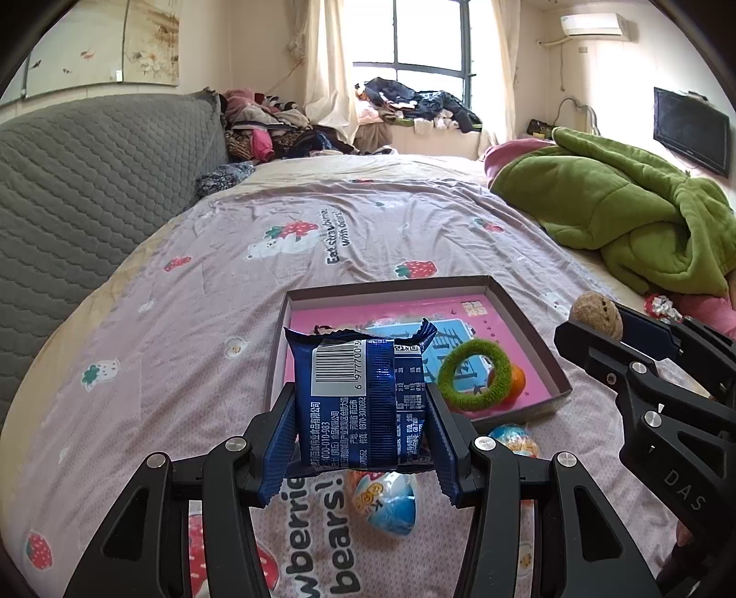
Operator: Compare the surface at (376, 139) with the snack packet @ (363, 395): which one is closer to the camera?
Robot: snack packet @ (363, 395)
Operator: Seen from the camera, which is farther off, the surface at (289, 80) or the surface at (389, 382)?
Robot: surface at (289, 80)
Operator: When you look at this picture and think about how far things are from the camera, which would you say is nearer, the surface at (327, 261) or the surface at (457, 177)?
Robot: surface at (327, 261)
